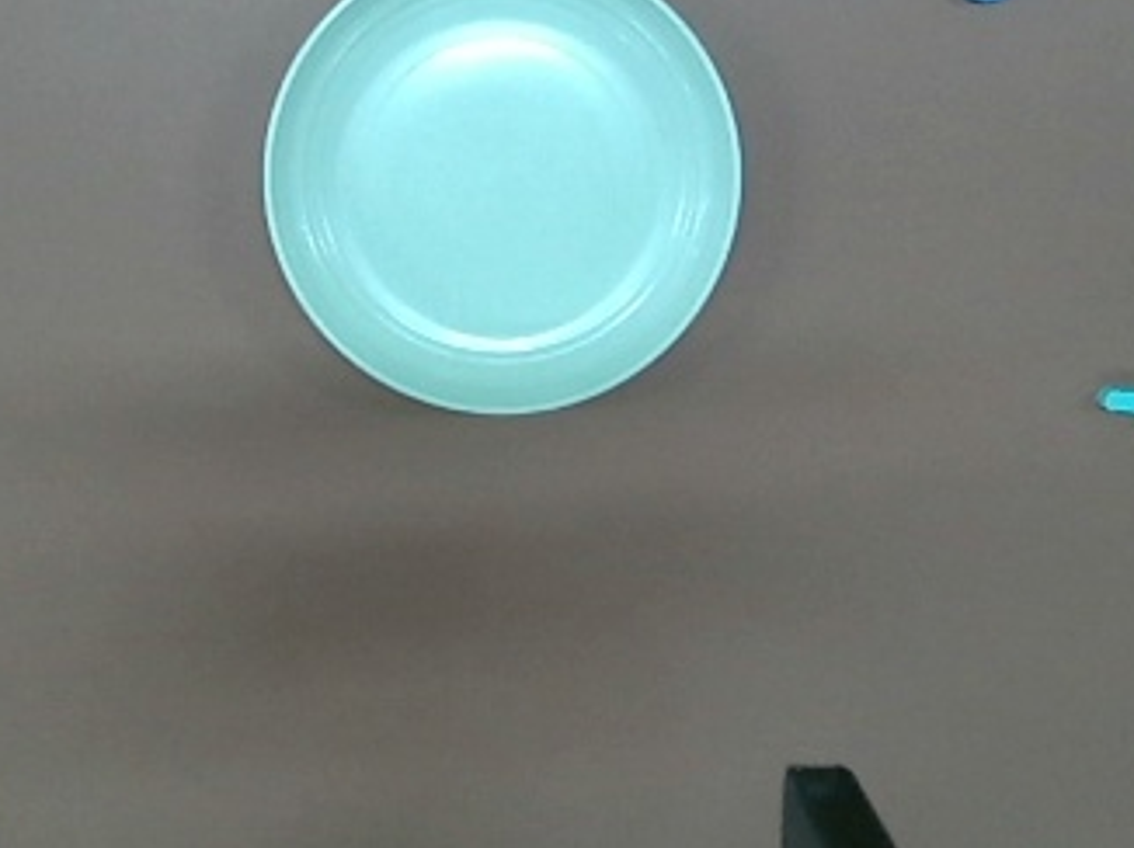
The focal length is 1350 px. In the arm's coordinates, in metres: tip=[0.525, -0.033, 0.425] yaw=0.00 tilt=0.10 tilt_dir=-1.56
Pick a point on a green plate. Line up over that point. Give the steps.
Green plate: pixel (506, 175)
Going straight down, the gripper lands at: (449, 243)
Offset right in the picture ≈ 0.025 m
Offset up in the picture ≈ 0.029 m
Picture right, in the arm's axes = (cos(yaw), sin(yaw)) = (cos(0.00), sin(0.00)) = (1.000, 0.000)
Picture up, in the arm's axes = (-sin(yaw), cos(yaw)) = (0.000, 1.000)
Move = offset right · picture right + offset up · picture up = 0.025 · (1.000, 0.000) + 0.029 · (0.000, 1.000) = (0.025, 0.029) m
Goal = tip + move = (0.525, -0.033) + (0.025, 0.029) = (0.550, -0.004) m
Distance to move = √(0.025² + 0.029²) = 0.038 m
Lined up before the move (within 0.02 m)? 0.038 ≥ 0.02, so no
